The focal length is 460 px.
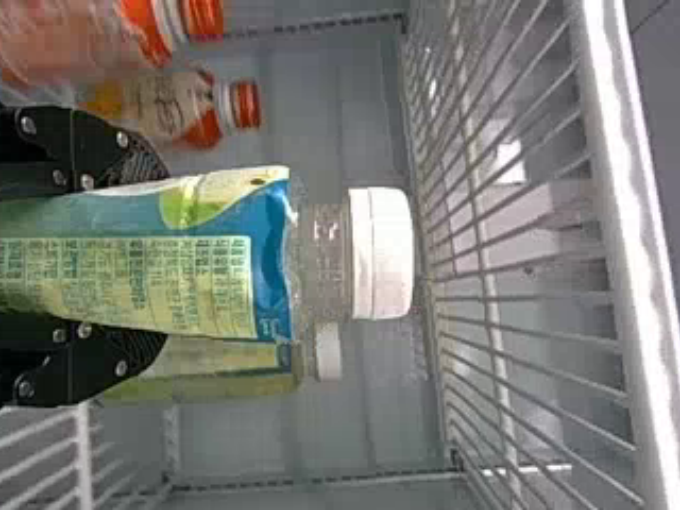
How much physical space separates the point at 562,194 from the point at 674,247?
0.12 m

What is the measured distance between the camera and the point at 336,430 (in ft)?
1.60

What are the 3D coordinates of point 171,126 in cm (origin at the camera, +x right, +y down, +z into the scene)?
(-12.8, -9.8, 34.4)

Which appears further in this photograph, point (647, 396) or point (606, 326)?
point (606, 326)

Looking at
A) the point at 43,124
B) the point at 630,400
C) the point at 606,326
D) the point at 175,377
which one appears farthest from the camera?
the point at 606,326

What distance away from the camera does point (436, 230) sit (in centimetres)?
45.8

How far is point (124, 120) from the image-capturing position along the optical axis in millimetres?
341

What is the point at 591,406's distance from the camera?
0.48 metres

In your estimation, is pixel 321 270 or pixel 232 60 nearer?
pixel 321 270

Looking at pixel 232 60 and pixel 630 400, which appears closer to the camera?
pixel 630 400

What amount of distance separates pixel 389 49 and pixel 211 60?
0.20m

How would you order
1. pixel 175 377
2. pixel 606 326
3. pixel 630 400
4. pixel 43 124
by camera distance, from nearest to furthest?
pixel 43 124 < pixel 630 400 < pixel 175 377 < pixel 606 326

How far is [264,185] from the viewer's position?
125mm

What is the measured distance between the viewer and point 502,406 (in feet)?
0.95

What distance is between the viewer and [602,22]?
149 millimetres

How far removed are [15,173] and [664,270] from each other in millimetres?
181

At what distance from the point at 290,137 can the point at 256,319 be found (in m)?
0.41

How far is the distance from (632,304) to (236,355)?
239 millimetres

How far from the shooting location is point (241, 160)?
505 mm

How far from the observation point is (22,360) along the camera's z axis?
0.384 feet

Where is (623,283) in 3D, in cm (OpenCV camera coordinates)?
(8.6, 0.9, 14.3)

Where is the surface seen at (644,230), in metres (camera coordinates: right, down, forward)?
(0.092, -0.007, 0.142)

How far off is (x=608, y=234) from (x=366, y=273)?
79 mm
